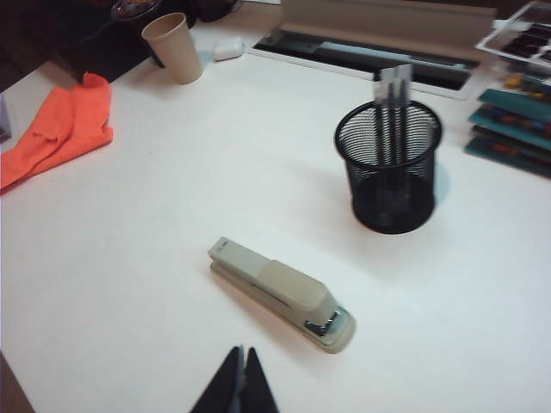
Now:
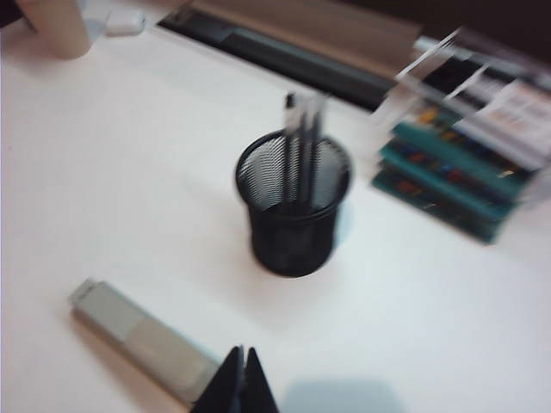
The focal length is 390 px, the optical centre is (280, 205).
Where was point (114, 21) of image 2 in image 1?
[220, 48]
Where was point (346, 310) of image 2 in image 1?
[447, 258]
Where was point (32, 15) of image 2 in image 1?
[158, 51]
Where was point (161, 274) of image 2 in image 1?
[277, 238]
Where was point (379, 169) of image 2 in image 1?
[471, 136]
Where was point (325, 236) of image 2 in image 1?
[422, 189]
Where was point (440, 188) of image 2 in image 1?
[534, 143]
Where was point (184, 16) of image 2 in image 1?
[275, 38]
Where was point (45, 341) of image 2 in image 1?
[190, 291]
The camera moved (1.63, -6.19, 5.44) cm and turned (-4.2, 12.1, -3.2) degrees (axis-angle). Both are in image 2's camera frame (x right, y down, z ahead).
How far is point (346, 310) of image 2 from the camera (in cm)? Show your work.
Same point in image 1: (447, 258)
Lens distortion: small
With the camera's turn undone = (447, 258) rotated by (4.2, -12.1, 3.2) degrees = (353, 233)
Parallax in y = 233 − 310 = -77 px
Pixels from centre = 233 − 205 = 28 px
Depth = (focal length × move down − pixels from centre × move ahead) / parallax = (390 × (-6.19) − 28 × 5.44) / (-77) = (-2414.1 − 152.32) / (-77) = -2566.42 / (-77) = 33.3 cm
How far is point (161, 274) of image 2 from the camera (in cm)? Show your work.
Same point in image 1: (277, 238)
Lens distortion: small
With the camera's turn undone = (277, 238) rotated by (4.2, -12.1, 3.2) degrees = (192, 207)
Parallax in y = 207 − 274 = -67 px
Pixels from centre = 207 − 205 = 2 px
Depth = (focal length × move down − pixels from centre × move ahead) / parallax = (390 × (-6.19) − 2 × 5.44) / (-67) = (-2414.1 − 10.88) / (-67) = -2424.98 / (-67) = 36.2 cm
